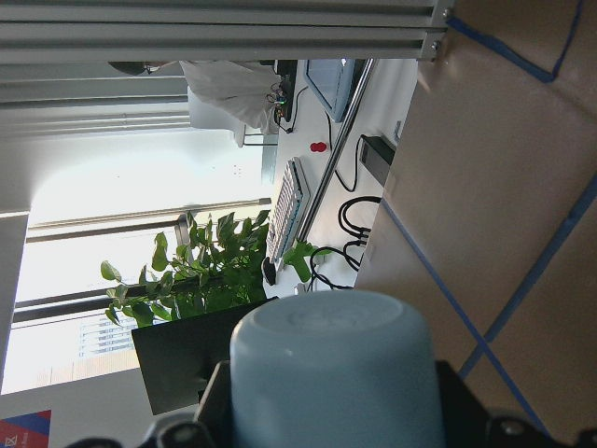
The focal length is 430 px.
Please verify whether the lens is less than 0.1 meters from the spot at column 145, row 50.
No

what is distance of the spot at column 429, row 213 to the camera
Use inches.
Around 19.8 inches

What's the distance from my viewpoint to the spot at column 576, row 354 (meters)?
Around 0.342 meters

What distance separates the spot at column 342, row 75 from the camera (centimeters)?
Around 76.2 centimeters

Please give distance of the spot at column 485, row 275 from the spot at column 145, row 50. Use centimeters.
Around 37.2 centimeters

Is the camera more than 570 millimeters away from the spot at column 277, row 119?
Yes

